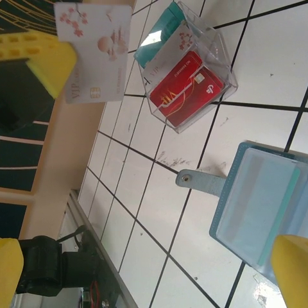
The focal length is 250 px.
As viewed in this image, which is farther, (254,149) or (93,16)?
(254,149)

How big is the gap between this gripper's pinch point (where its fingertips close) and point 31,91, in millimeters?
147

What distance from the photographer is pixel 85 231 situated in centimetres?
55.4

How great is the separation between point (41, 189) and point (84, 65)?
1.949ft

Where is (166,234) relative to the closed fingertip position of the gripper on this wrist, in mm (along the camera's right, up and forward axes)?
(19, -70, 243)

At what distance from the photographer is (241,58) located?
0.959 feet

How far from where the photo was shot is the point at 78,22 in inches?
7.13

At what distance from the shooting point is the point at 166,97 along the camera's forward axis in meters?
0.33

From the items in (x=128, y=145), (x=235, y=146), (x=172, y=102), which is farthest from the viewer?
(x=128, y=145)

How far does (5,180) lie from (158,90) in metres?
0.54

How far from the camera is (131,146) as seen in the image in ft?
1.56

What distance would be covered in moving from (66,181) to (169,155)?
18.34 inches

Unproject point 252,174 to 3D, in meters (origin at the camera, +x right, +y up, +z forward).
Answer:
(0.090, -0.019, 0.237)

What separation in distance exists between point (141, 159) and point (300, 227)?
0.905ft

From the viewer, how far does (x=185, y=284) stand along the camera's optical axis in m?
0.29

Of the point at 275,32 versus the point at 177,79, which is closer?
the point at 275,32

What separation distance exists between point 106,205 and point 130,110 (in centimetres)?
20.0

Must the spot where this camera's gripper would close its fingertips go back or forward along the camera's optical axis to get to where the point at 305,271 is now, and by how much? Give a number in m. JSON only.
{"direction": "back", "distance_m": 0.017}

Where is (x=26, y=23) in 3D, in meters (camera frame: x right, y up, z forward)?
(-0.308, 0.316, 0.595)

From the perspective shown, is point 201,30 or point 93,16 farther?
point 201,30

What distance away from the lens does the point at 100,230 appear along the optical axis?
51.3cm

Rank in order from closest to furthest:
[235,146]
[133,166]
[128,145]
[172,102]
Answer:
[235,146], [172,102], [133,166], [128,145]

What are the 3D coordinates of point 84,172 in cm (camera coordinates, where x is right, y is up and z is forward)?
(-20.8, -5.5, 74.6)

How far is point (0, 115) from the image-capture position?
0.19 meters

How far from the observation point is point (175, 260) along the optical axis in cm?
31.2

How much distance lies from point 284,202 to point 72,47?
0.677 ft

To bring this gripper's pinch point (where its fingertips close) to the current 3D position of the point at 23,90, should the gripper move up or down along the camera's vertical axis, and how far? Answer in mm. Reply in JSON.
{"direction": "up", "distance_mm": 81}
